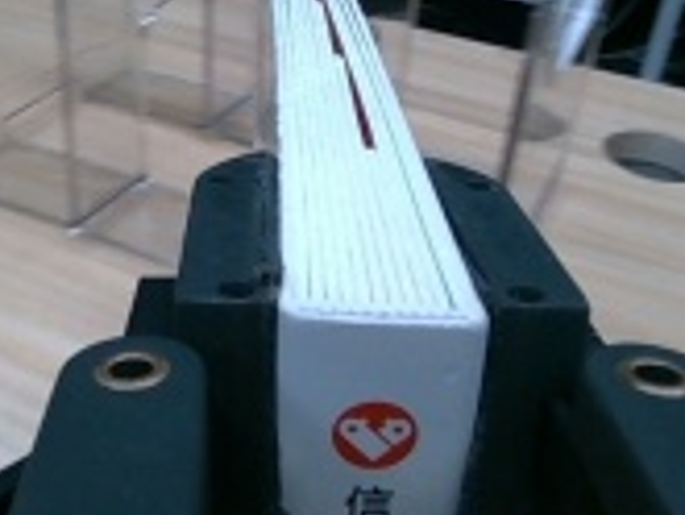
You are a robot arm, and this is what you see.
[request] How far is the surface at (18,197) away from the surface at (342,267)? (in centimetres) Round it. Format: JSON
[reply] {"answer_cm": 33}
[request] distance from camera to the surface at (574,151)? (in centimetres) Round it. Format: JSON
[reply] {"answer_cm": 45}
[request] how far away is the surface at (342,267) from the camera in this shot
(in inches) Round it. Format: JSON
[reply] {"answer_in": 3}
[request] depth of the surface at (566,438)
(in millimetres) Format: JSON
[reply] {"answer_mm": 78}
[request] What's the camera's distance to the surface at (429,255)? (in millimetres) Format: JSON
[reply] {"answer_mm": 82}
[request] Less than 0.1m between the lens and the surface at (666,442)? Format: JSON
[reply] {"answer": true}
